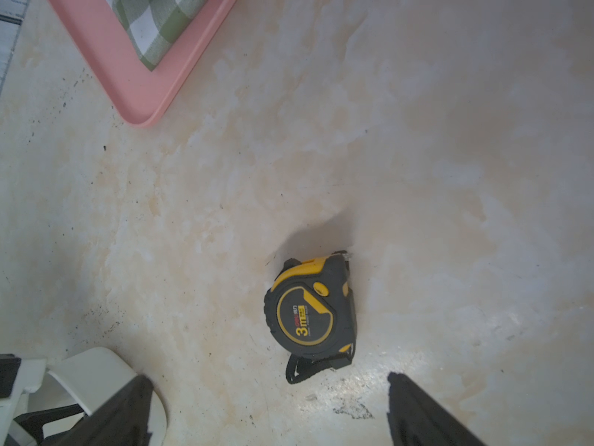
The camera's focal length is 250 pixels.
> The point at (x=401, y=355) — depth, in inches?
7.2 in.
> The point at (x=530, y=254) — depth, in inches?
6.1 in.
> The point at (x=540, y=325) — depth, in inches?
6.2 in.
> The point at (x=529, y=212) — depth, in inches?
6.1 in.
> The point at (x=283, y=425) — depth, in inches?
8.6 in.
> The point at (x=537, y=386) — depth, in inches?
6.3 in.
